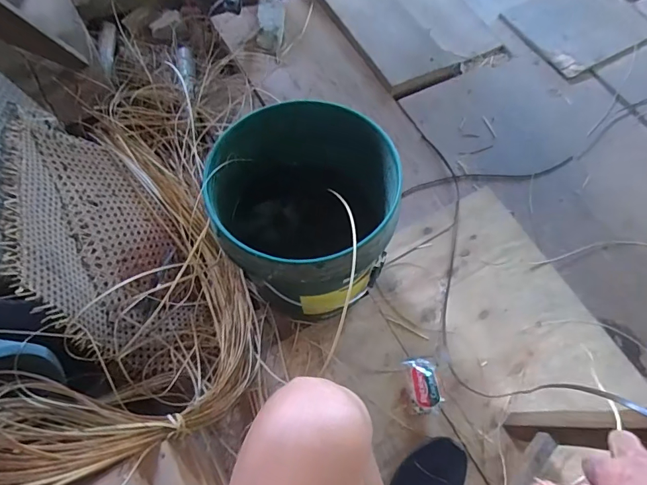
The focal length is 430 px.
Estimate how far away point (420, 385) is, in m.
0.798
